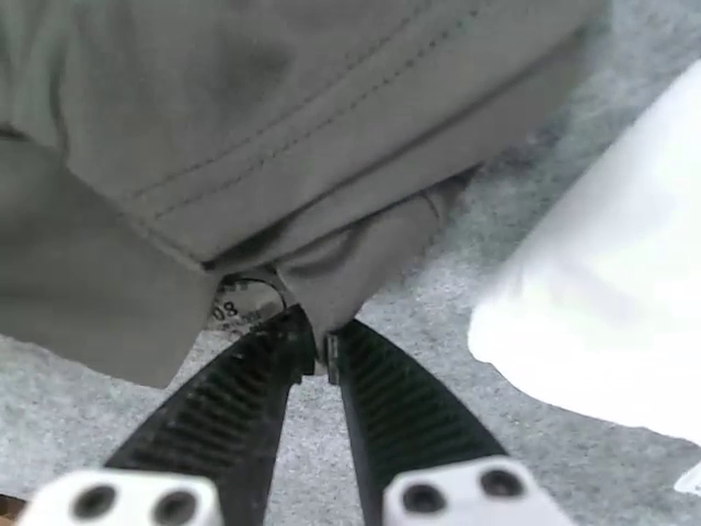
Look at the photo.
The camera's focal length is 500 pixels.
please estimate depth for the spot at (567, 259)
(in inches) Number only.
4.6
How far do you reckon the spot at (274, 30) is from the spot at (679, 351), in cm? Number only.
12.0
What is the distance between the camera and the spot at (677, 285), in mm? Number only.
110
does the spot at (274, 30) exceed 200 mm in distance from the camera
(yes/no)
no
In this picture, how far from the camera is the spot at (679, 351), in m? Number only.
0.120
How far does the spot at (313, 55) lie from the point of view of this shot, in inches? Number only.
4.2
